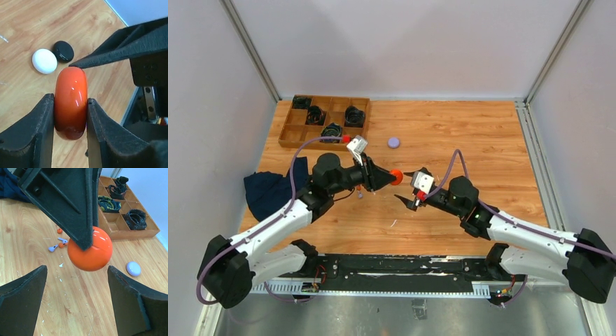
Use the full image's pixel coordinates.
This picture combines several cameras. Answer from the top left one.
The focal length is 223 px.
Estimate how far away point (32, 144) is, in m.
0.071
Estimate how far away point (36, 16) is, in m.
0.475
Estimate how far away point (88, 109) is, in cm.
12.2
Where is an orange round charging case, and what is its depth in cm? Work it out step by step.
Pixel: (72, 94)
Edges: (71, 66), (71, 139)
Size in the image = 139 - 66 = 73 px
True size ~ 4.6 cm
Distance = focal length * true size / size in the image = 223 * 4.6 / 73 = 14.1 cm
